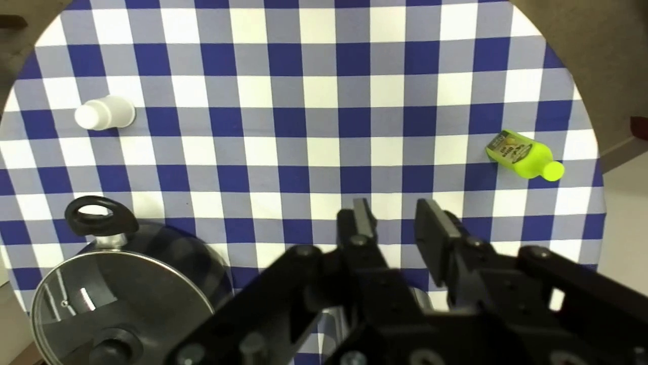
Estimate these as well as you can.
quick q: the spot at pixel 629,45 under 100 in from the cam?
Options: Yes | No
Yes

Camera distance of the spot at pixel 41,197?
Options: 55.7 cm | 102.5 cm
55.7 cm

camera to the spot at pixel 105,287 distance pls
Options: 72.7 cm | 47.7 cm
47.7 cm

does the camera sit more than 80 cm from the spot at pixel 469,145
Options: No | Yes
No

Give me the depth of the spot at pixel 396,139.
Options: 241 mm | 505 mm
505 mm

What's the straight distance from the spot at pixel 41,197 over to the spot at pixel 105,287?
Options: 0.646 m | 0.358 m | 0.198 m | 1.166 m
0.198 m

